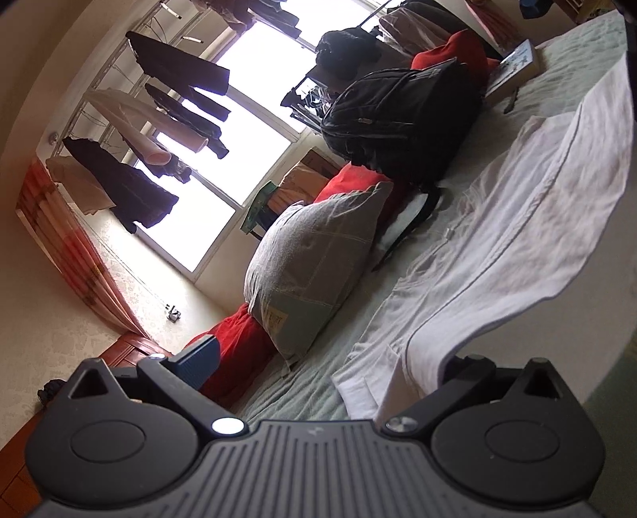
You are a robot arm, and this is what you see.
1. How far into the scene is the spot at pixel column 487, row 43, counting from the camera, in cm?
About 131.3 cm.
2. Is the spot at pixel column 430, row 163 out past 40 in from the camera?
no
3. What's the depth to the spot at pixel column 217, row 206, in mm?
Depth: 2487 mm.
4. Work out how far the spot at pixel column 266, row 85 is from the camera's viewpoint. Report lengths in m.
Roughly 2.281 m.
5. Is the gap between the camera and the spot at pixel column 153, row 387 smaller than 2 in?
no
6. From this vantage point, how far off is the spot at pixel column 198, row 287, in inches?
Its depth is about 102.3 in.
